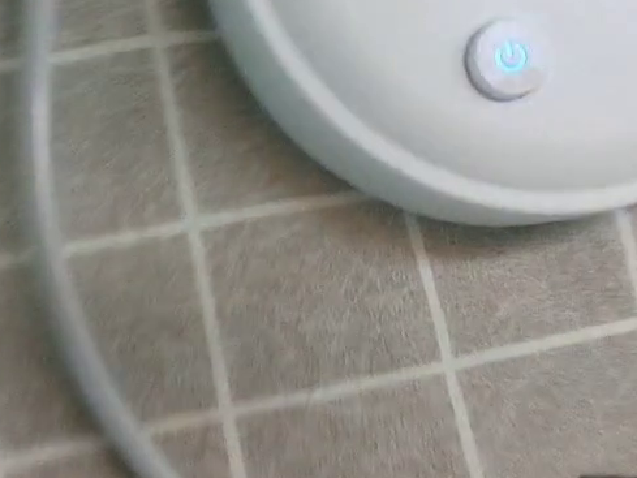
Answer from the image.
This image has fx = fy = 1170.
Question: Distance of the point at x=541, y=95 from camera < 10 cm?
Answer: Nope.

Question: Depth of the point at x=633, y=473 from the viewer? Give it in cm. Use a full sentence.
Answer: The point at x=633, y=473 is at a depth of 26.0 cm.

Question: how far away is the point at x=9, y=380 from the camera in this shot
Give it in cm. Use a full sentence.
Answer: The range from the camera to the point at x=9, y=380 is 22.8 cm.

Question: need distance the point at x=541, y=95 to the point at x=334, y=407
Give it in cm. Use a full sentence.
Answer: Taking depth into account, the point at x=541, y=95 and the point at x=334, y=407 are 7.5 cm apart.

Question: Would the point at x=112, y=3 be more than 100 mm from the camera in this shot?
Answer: Yep.

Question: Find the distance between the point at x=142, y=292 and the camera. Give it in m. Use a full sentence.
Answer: From the lens, the point at x=142, y=292 is about 0.236 m away.

